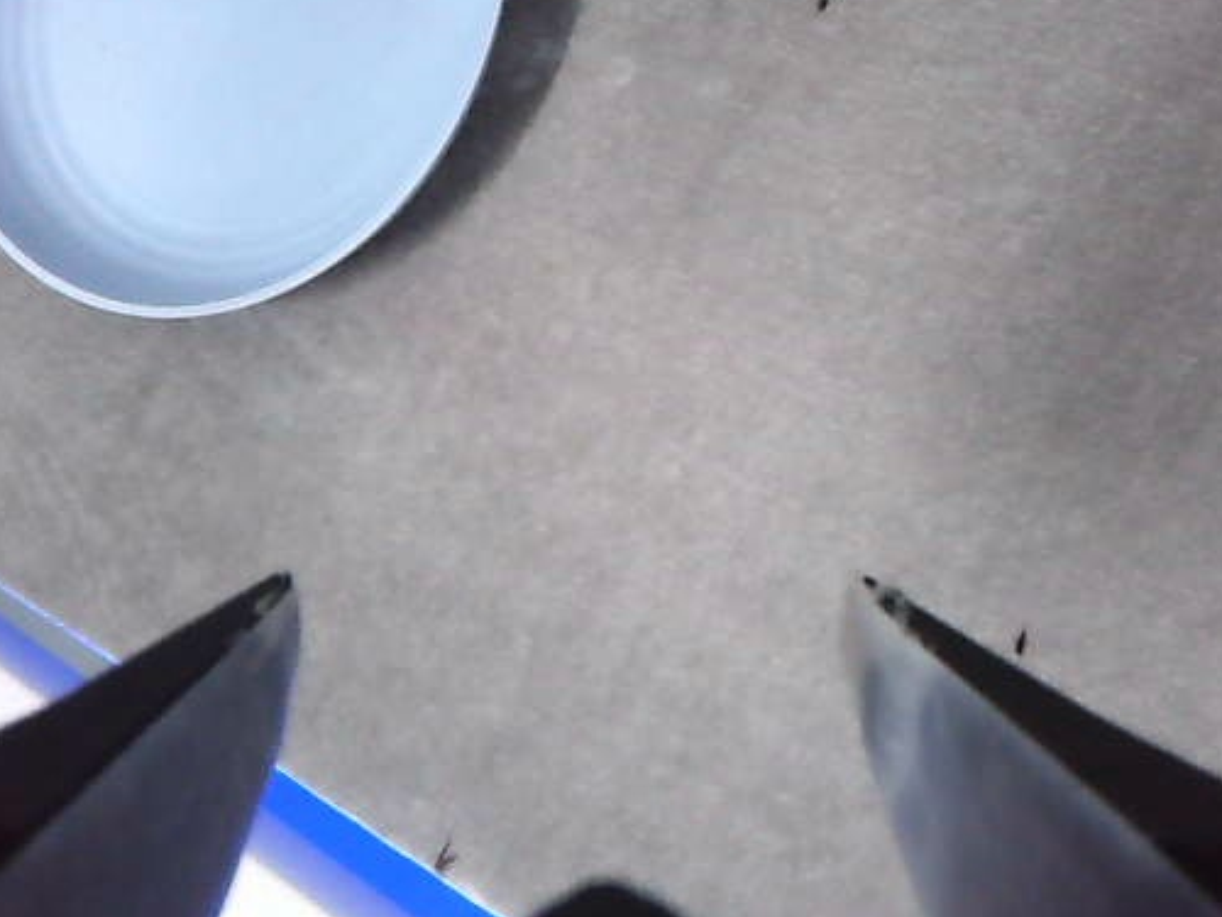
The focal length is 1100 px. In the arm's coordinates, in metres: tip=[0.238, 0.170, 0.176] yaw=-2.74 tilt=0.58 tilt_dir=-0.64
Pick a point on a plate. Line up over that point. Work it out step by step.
Plate: pixel (211, 20)
Where the gripper would land: (795, 583)
Gap right in the image ~ -0.174 m
Gap up in the image ~ 0.166 m
Image right, in the arm's axes = (cos(yaw), sin(yaw)) = (cos(-2.74), sin(-2.74)) = (-0.920, -0.391)
Image up, in the arm's axes = (-sin(yaw), cos(yaw)) = (0.391, -0.920)
Move = gap right * image right + gap up * image up = -0.174 * (-0.920, -0.391) + 0.166 * (0.391, -0.920) = (0.225, -0.085) m
Goal = tip + move = (0.238, 0.170) + (0.225, -0.085) = (0.463, 0.085) m
Distance to move = sqrt(0.225**2 + (-0.085)**2) = 0.241 m
Lined up before the move (within 0.02 m)? 0.241 >= 0.02, so no
